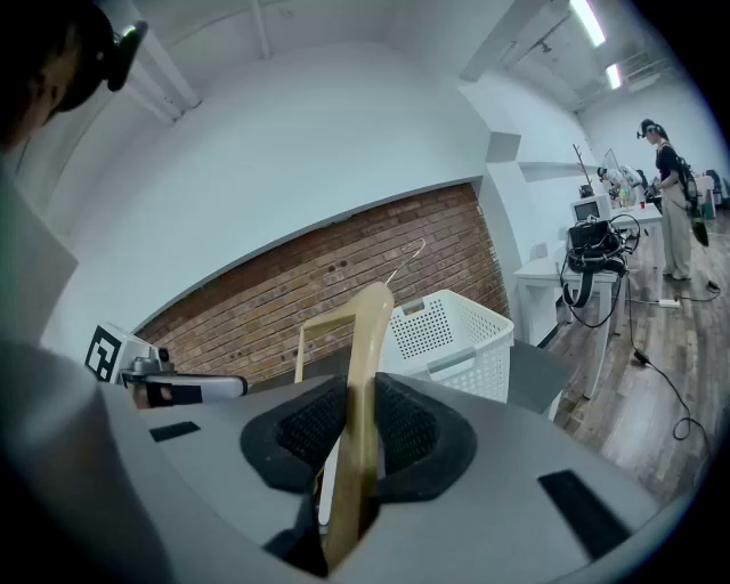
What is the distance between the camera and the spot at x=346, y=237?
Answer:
94 centimetres
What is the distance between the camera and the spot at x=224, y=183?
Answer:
66 centimetres
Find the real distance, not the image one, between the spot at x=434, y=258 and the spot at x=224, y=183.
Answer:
126 centimetres
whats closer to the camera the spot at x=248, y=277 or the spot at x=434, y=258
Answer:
the spot at x=248, y=277
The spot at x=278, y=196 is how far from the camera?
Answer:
72 centimetres
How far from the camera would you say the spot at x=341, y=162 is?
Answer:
76 centimetres
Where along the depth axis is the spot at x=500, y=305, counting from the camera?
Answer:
112 centimetres
